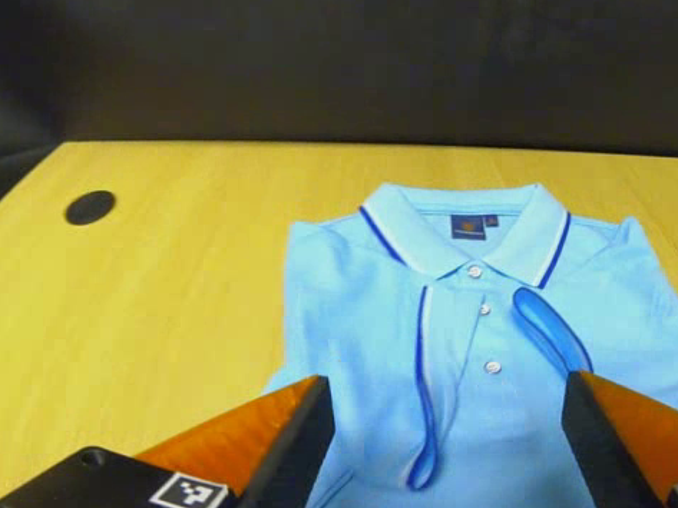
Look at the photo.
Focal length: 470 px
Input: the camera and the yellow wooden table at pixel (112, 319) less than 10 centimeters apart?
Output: Nope
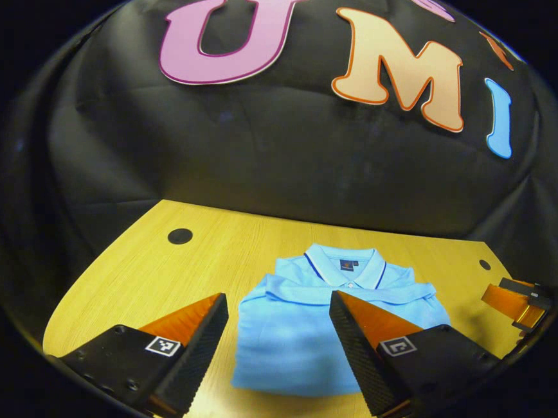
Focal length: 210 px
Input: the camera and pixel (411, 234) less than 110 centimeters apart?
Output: Yep
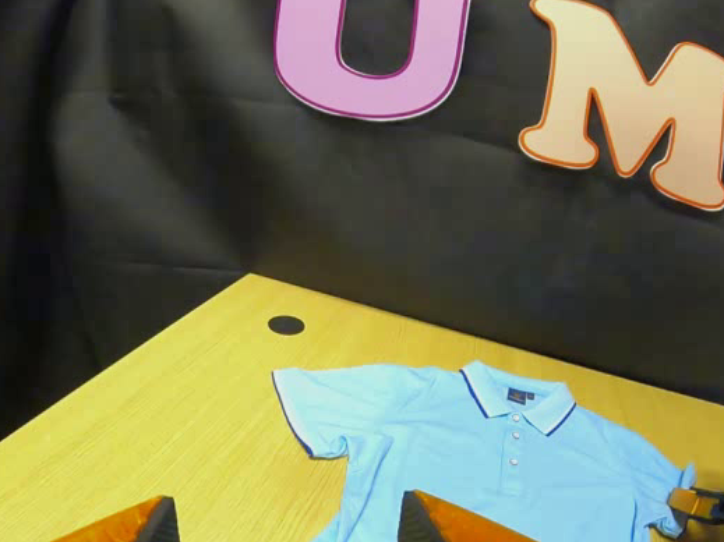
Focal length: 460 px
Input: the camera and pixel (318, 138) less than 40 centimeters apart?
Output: Nope
